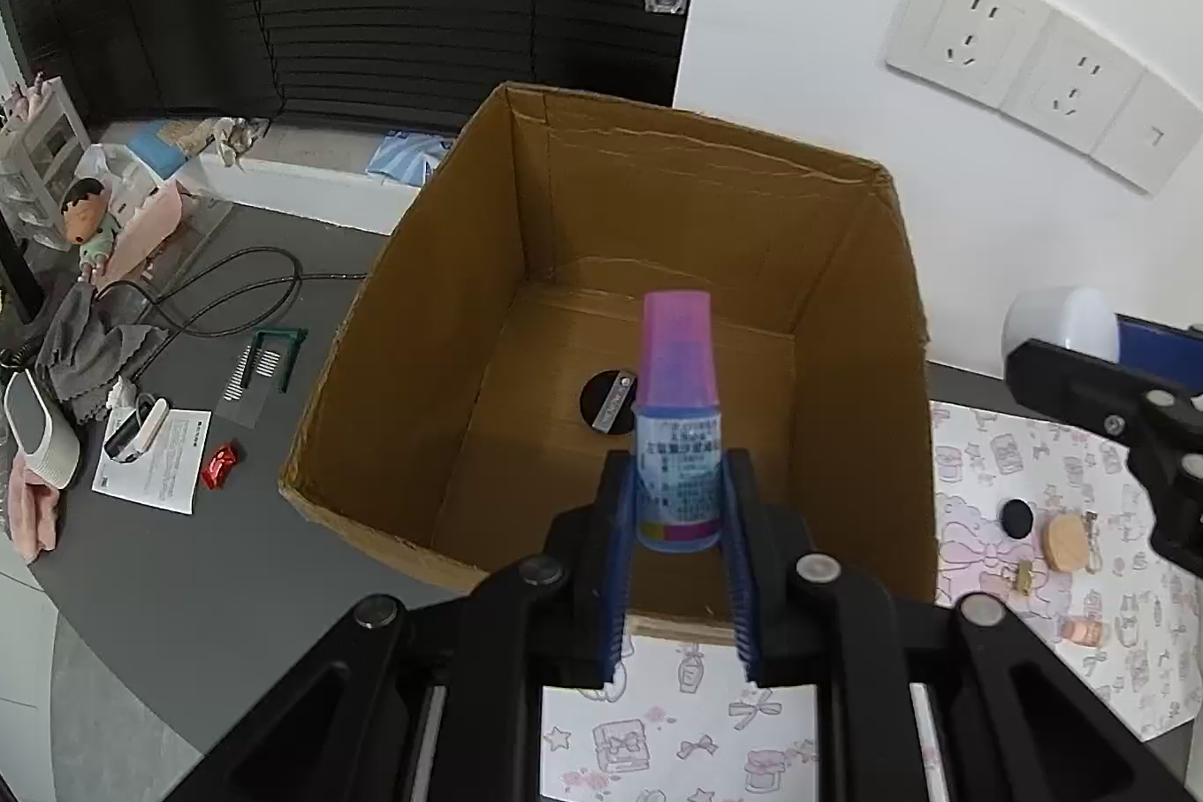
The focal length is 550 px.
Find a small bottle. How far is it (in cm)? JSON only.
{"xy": [678, 439], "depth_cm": 11.1}
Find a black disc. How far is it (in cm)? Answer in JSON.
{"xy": [1016, 519], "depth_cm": 43.0}
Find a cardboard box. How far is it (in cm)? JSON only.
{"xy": [664, 226], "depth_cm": 43.5}
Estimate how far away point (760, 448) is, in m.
0.438
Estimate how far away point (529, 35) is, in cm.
36.2
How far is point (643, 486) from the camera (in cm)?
11.3
